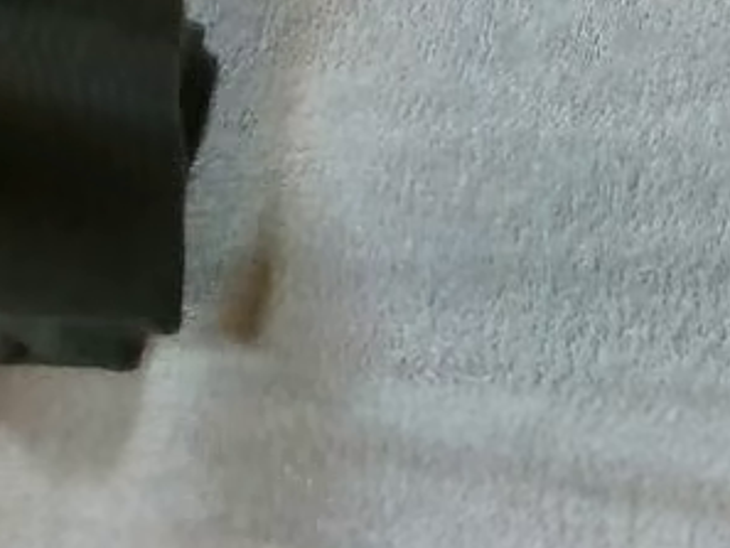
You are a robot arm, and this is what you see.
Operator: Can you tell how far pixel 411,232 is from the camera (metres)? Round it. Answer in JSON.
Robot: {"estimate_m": 0.52}
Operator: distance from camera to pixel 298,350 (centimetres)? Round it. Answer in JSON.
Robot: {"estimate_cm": 55}
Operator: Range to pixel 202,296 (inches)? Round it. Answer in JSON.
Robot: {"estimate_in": 23}
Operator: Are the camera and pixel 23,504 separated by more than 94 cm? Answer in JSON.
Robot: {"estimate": false}
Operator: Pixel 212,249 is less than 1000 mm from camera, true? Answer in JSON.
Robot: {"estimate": true}
